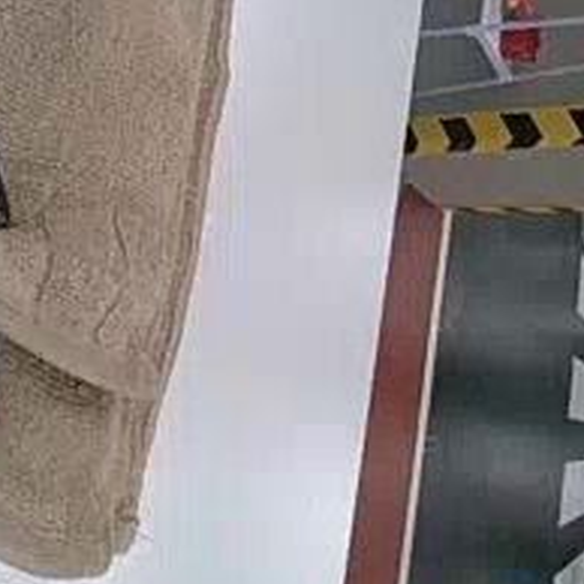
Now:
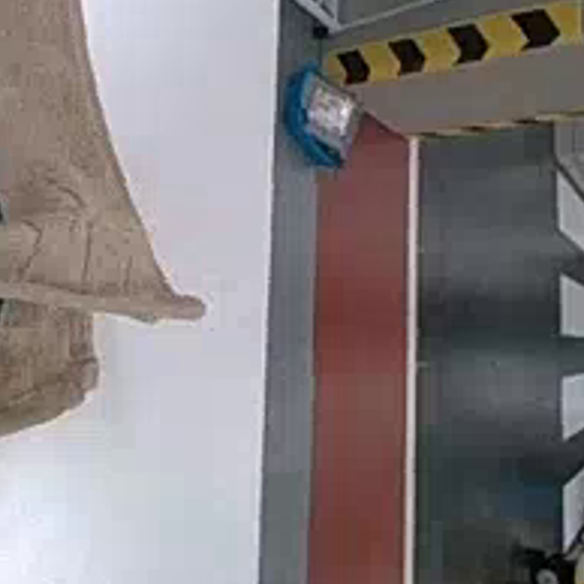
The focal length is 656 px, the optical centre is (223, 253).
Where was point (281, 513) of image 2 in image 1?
hidden
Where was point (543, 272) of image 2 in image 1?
[556, 353]
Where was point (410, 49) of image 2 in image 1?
[462, 129]
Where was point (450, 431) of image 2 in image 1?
[450, 509]
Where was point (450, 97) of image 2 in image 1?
[495, 180]
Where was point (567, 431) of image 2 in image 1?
[564, 519]
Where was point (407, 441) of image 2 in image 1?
[408, 515]
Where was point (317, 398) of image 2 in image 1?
hidden
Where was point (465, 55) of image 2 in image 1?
[516, 142]
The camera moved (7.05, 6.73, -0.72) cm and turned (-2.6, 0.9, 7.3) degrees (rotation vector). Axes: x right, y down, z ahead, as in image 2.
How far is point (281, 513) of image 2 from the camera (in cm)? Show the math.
Match in image 1: hidden, so can't triangulate
Estimated depth ~ 206.2 cm
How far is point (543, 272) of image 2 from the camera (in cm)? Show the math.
Match in image 1: (556, 353)
Lens distortion: small
Without the rotation = (556, 353) rotated by (2.6, -0.9, -7.3) degrees = (550, 280)
Disparity in y = 280 - 272 = 8 px, too small to triangulate
Estimated depth ~ 529.3 cm
